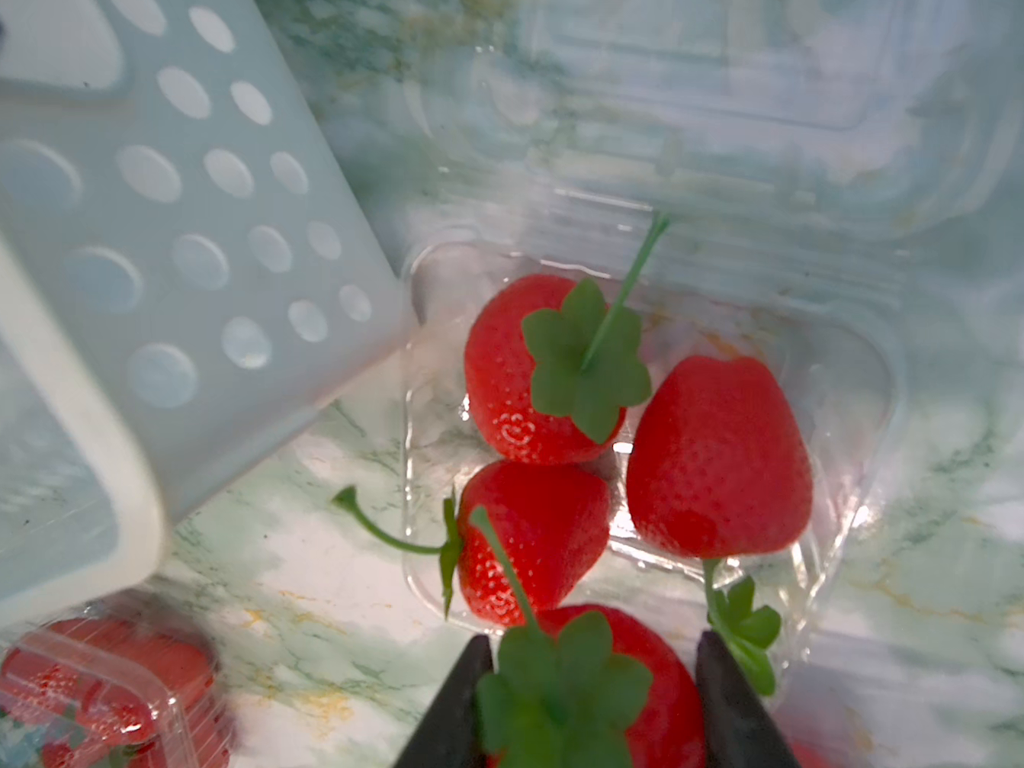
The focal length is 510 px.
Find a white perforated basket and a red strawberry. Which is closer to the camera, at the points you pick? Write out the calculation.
White perforated basket: at (110, 288), depth: about 7.2 cm
Red strawberry: at (720, 485), depth: about 9.8 cm
Depths: 7.2 < 9.8
Answer: white perforated basket
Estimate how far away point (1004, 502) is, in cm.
11.9
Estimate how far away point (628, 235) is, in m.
0.12
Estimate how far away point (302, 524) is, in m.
0.18
